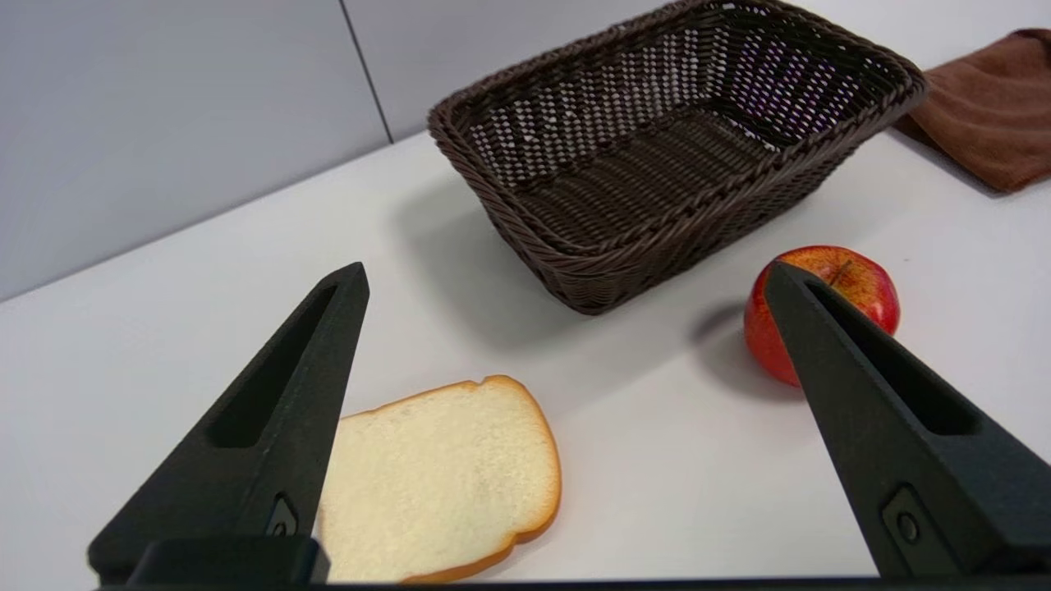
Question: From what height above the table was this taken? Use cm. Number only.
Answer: 30

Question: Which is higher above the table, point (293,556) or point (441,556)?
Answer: point (293,556)

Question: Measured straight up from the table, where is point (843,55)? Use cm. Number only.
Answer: 9

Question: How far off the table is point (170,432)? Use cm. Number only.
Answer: 0

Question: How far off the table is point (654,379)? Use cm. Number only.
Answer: 0

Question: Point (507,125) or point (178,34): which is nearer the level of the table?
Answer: point (507,125)

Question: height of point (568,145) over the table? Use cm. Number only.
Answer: 3

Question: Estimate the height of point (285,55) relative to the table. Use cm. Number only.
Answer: 11

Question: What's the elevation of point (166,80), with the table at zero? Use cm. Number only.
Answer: 12

